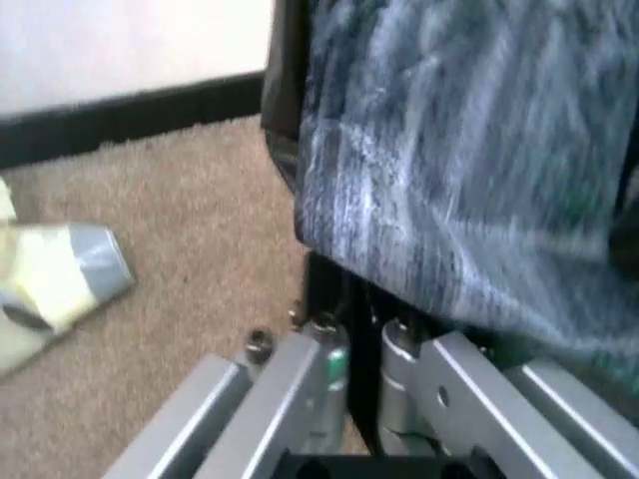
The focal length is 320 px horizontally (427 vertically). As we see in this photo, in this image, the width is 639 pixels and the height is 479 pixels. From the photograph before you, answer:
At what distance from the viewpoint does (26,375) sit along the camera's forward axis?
0.941 ft

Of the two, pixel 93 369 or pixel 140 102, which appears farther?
pixel 140 102

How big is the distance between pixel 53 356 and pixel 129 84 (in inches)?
10.35

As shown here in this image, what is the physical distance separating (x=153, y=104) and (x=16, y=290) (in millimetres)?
244

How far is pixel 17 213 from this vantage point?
373mm

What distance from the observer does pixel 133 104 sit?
0.431 metres

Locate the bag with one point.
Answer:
(468, 170)

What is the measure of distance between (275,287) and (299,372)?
28.3cm

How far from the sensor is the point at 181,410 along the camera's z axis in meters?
0.067

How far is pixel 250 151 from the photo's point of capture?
458mm

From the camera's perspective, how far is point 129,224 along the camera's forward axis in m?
0.378

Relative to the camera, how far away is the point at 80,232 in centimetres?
30.8

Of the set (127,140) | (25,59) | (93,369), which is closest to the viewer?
(93,369)

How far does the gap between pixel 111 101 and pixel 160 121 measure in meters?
0.060

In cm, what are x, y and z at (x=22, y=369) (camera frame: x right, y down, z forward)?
(-26.9, 8.8, 28.9)

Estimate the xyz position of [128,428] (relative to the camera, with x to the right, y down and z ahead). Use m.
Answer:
(-0.163, 0.120, 0.272)

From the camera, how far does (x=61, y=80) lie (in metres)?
0.387

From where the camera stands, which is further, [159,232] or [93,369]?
[159,232]
